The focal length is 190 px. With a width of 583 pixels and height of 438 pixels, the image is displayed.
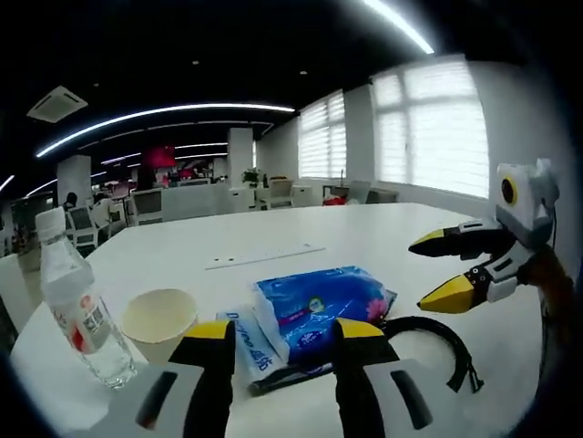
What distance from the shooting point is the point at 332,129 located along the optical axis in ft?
10.432

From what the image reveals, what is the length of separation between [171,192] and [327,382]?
142.5 cm

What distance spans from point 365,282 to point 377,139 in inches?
111.68

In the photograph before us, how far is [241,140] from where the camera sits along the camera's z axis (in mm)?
4783

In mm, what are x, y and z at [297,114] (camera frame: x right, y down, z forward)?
(206, -2870, 4102)

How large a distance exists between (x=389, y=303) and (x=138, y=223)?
8.068 ft

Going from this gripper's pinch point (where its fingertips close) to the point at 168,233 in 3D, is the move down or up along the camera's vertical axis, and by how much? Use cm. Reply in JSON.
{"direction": "up", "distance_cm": 4.5}

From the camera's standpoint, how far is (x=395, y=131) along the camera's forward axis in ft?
6.726

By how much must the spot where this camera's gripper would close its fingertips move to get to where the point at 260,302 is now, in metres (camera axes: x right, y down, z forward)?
(-0.028, 0.025, 0.069)

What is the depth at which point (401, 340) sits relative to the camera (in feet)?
0.591

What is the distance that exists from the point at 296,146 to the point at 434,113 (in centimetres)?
333.9

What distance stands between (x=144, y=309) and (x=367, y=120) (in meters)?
3.168

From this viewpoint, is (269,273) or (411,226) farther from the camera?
(411,226)

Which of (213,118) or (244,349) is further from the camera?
(213,118)

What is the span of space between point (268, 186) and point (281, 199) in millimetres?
300

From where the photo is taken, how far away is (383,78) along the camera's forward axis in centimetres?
191.3

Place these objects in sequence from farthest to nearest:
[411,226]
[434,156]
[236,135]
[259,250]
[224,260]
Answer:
[236,135], [434,156], [411,226], [259,250], [224,260]

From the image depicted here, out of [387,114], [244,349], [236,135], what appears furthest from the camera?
[236,135]

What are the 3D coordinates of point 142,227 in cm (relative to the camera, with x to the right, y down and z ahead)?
(-73.2, -2.0, 76.0)

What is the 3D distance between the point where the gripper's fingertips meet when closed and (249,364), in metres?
0.082

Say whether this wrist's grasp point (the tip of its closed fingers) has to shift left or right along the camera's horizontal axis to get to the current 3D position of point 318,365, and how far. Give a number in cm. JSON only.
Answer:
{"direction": "right", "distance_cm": 3.1}

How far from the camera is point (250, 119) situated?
4.420m

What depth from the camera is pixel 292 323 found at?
0.165 meters

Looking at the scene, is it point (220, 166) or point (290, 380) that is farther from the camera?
point (220, 166)

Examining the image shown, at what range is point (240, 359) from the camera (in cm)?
15.5

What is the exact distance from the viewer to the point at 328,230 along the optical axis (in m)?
0.665

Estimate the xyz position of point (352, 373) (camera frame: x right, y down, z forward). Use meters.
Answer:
(0.026, 0.059, 0.061)
